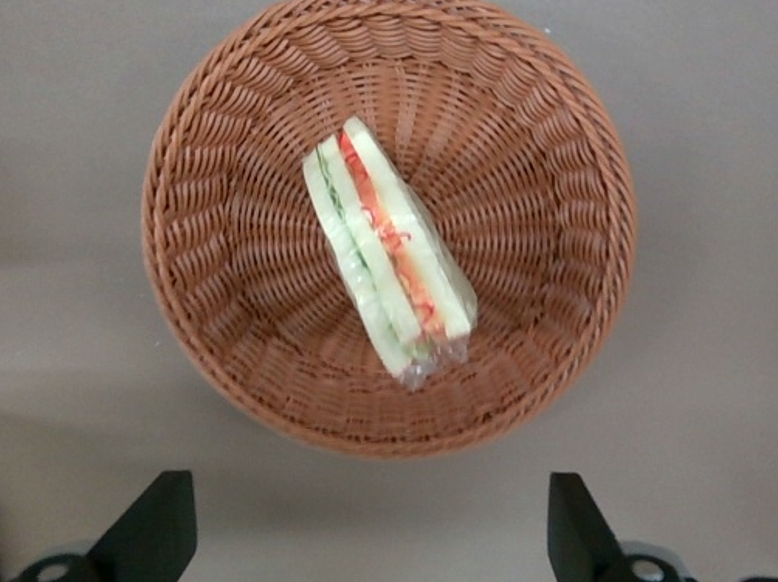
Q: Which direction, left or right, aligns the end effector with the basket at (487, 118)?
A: Right, judging by the image.
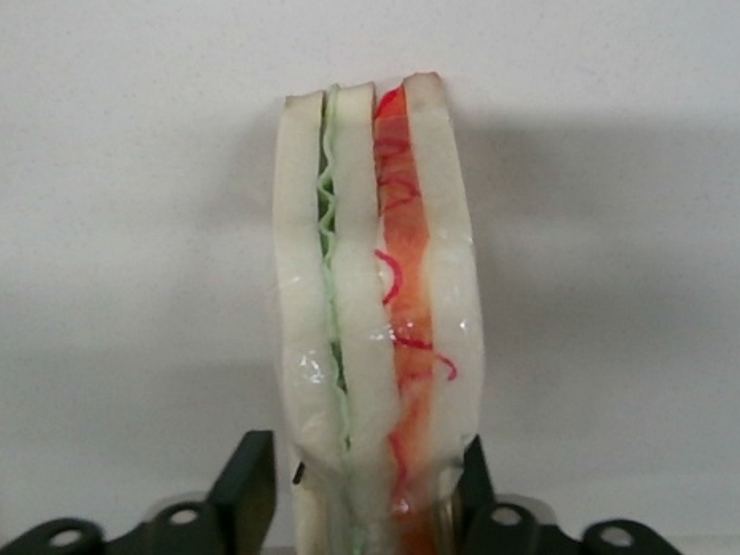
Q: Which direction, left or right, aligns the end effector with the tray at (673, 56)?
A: Right, judging by the image.
